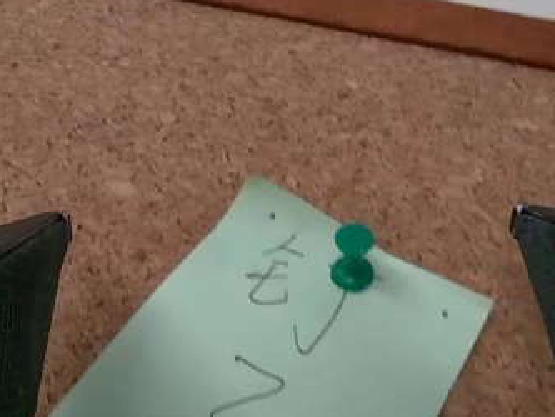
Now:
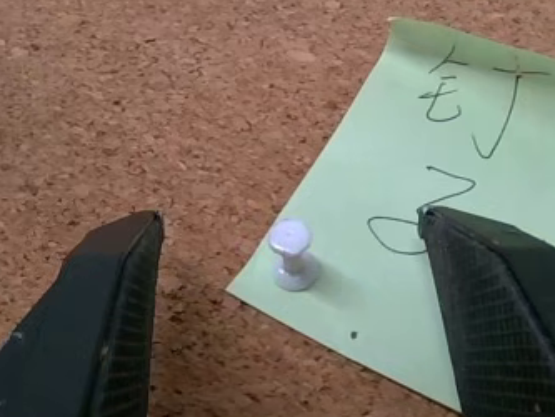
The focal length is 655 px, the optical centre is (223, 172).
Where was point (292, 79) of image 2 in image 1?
[104, 218]
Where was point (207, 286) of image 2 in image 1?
out of view
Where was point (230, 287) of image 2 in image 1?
out of view
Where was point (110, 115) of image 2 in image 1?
out of view
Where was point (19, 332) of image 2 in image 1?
on the gripper
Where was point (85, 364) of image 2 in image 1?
on the gripper
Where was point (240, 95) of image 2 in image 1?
hidden
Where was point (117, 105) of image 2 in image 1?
out of view
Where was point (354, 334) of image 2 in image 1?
out of view
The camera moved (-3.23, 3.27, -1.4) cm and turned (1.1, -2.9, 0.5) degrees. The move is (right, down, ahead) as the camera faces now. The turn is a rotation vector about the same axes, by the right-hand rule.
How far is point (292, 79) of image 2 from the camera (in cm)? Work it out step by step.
Same point in image 1: (104, 218)
Lens distortion: small
Without the rotation = (104, 218) rotated by (-1.1, 2.9, -0.5) degrees = (138, 231)
Disparity in x = 138 - 292 = -154 px
Pixels from centre = 138 - 223 = -85 px
Depth = (focal length * move right - pixels from centre * move ahead) / disparity = (655 * (-3.23) - (-85) * (-1.4)) / (-154) = (-2115.65 - 119) / (-154) = -2234.65 / (-154) = 14.5 cm
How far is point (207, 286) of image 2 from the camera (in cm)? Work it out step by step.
Same point in image 1: out of view, so can't triangulate
Depth by eye ≈ 11.2 cm
